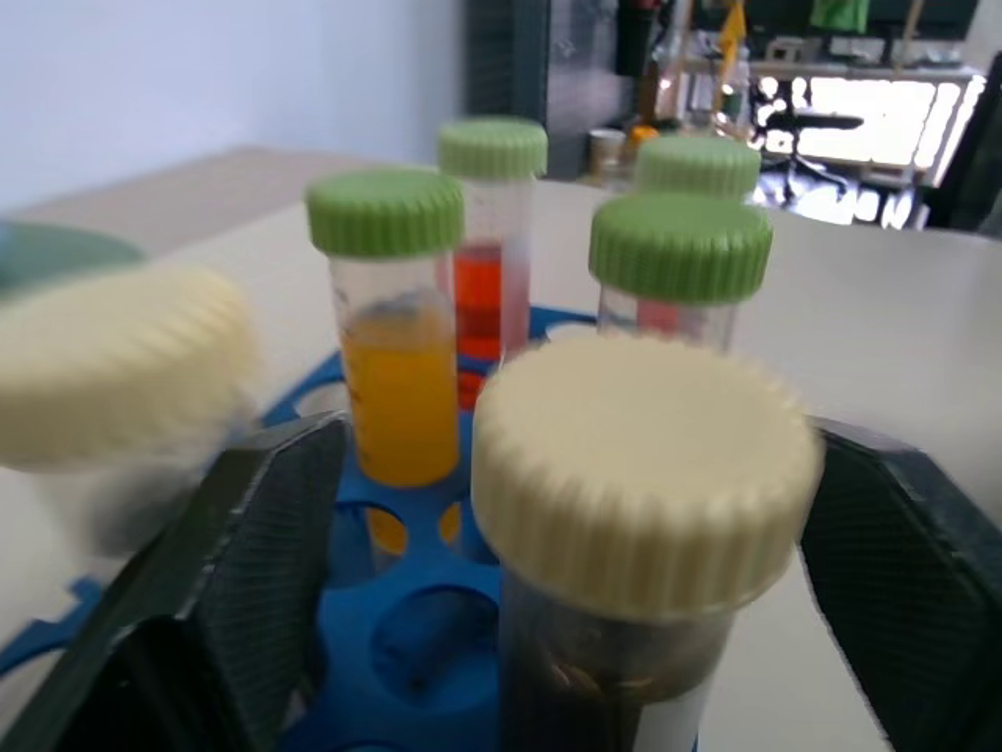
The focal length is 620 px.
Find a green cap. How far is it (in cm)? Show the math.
Position in the image: (663, 246)
Edges: (592, 236), (766, 259)
Size in the image = sqrt((766 - 592)^2 + (259 - 236)^2) = 176 px
Real size ≈ 3.4 cm
Distance = focal length * real size / size in the image = 620 * 3.4 / 176 = 12.0 cm
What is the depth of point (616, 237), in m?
0.12
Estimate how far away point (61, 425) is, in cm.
7.1
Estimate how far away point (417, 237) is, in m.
0.14
